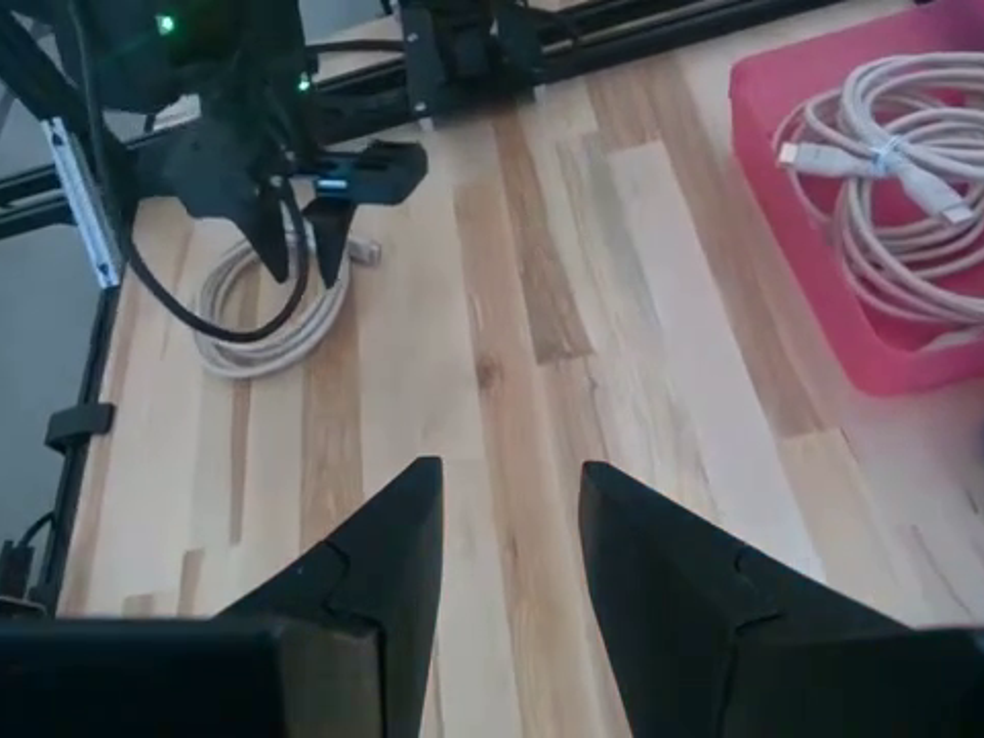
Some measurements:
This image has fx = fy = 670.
1. How much left-right adjustment before the fingers are lined up with the pink bin near (941, 185)? Answer in cm.
The lateral offset of the pink bin near (941, 185) from the gripper fingertips is 26.0 centimeters right.
